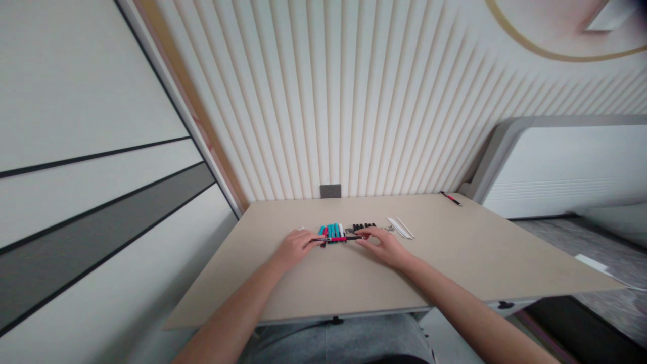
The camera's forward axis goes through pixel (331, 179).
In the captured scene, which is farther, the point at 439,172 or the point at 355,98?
the point at 439,172

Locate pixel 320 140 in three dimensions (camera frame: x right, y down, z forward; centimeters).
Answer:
(-3.8, -17.5, 54.4)

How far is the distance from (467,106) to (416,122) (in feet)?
0.554

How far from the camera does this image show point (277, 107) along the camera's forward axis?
469 mm

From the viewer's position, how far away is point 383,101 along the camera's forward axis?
1.595 ft

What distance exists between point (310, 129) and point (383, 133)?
0.249 m

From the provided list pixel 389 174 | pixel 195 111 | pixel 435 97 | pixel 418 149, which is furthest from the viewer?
pixel 389 174

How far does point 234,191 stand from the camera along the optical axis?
651 mm

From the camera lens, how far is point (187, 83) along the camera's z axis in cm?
41.0

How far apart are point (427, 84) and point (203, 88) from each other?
2.047ft

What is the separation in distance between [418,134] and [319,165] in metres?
0.382

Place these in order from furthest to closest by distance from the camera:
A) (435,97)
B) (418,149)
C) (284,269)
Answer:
1. (418,149)
2. (435,97)
3. (284,269)

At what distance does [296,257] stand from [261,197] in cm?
40.9

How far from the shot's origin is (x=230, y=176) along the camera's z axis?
0.608 metres

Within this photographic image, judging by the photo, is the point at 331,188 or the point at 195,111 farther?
the point at 331,188

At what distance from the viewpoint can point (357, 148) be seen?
57.7 cm

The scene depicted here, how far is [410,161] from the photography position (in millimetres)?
636

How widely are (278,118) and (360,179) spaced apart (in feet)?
1.358

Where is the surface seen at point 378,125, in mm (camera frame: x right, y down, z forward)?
(156, -237, 531)

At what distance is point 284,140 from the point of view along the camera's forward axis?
531 mm

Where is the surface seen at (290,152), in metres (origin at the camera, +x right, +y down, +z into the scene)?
(-0.145, -0.122, 0.562)

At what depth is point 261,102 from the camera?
456mm

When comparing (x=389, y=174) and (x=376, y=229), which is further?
(x=389, y=174)
